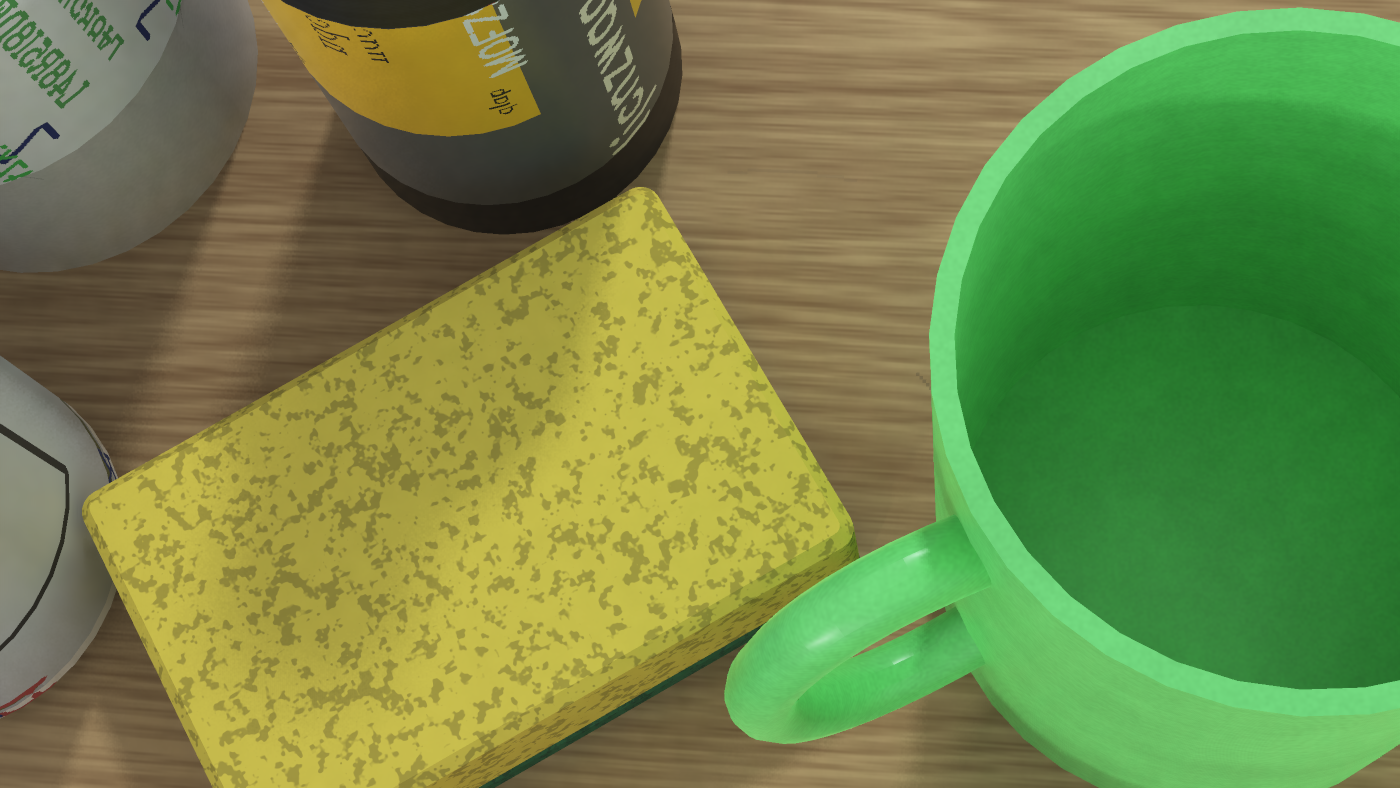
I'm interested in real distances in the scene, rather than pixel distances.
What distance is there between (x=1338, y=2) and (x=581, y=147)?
135 mm

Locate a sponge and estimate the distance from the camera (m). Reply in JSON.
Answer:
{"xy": [475, 525], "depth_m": 0.354}

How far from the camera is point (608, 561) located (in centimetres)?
35.0

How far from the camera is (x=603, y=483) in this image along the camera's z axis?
353 millimetres

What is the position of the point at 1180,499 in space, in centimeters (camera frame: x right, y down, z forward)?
(7.8, 1.7, 37.0)

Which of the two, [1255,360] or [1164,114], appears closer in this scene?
[1164,114]

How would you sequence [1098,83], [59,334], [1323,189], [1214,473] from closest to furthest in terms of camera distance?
[1098,83] → [1323,189] → [1214,473] → [59,334]

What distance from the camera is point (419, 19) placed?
1.037 feet

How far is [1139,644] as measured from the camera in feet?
0.846

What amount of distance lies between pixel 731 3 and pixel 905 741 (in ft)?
0.442

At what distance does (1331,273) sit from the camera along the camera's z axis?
13.74 inches

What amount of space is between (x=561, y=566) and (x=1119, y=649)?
115mm

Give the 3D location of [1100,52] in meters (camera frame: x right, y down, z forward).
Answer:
(0.070, -0.060, 0.397)

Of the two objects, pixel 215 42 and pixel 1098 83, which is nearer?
pixel 1098 83

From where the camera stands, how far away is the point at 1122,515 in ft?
1.216

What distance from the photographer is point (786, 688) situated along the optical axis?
0.945ft

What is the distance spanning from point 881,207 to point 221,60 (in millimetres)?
117

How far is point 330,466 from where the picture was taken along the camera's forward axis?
359 millimetres
